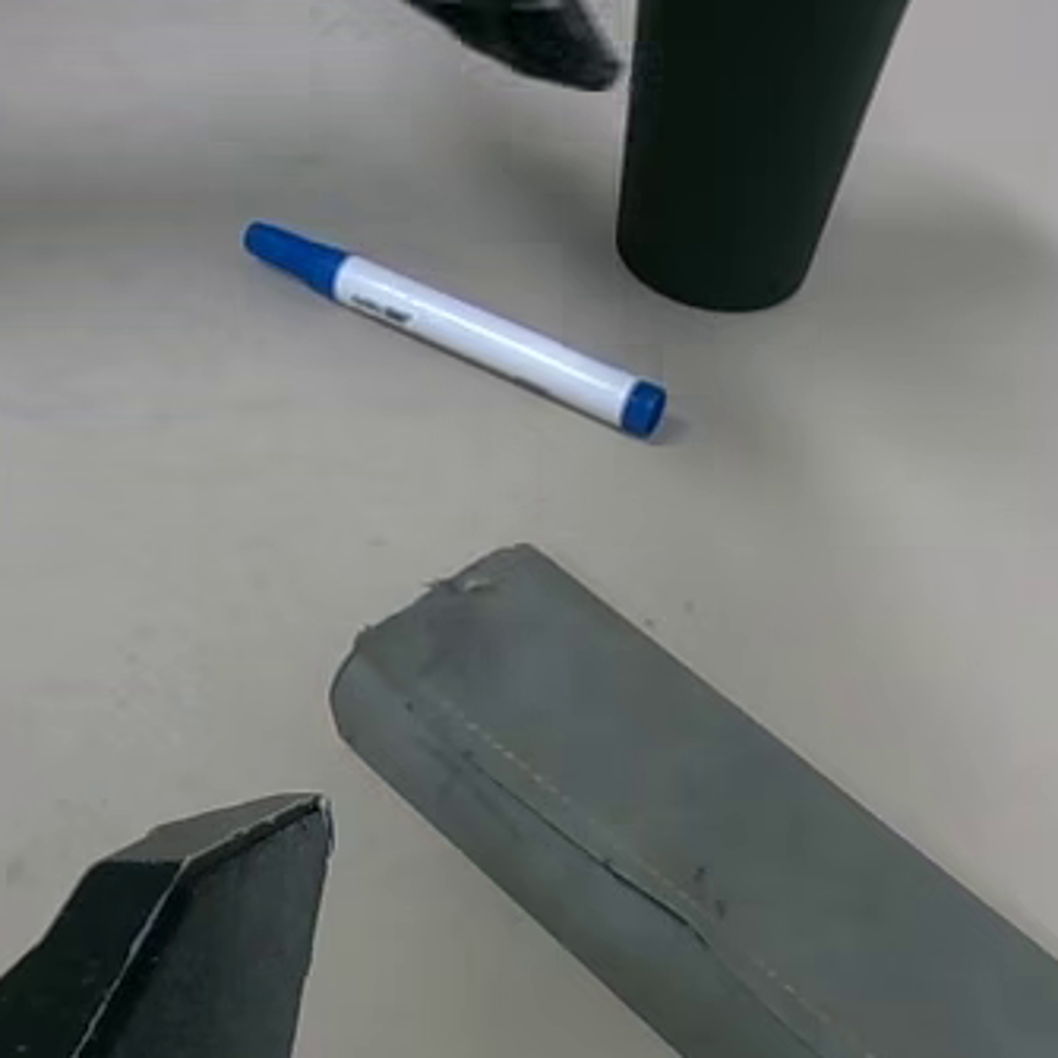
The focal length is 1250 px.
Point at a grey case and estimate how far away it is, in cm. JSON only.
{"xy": [917, 1053], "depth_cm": 20.3}
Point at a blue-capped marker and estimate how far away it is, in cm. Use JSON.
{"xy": [383, 295], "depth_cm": 32.0}
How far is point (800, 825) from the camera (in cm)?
22.3
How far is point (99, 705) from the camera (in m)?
0.250
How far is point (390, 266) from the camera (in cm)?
34.1
